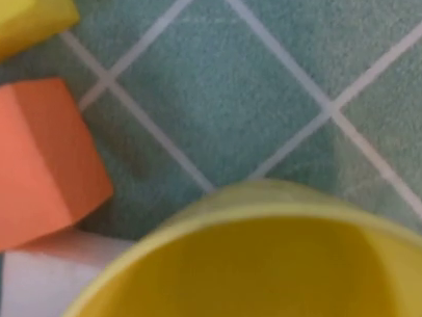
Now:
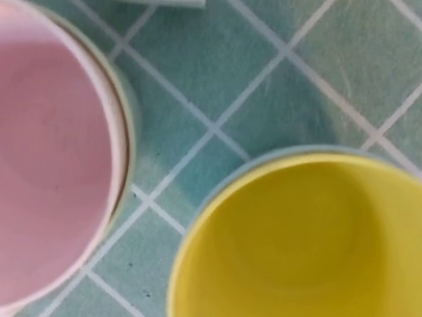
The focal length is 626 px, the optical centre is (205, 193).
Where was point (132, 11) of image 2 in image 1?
hidden
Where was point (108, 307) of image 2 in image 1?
out of view
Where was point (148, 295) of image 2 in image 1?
out of view
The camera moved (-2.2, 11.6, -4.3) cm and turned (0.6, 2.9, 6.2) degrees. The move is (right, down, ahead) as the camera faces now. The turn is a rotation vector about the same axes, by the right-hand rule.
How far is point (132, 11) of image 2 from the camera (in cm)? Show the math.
Same point in image 1: hidden, so can't triangulate
Depth ≈ 25.7 cm
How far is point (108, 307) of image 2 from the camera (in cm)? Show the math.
Same point in image 1: out of view, so can't triangulate
Depth ≈ 28.0 cm
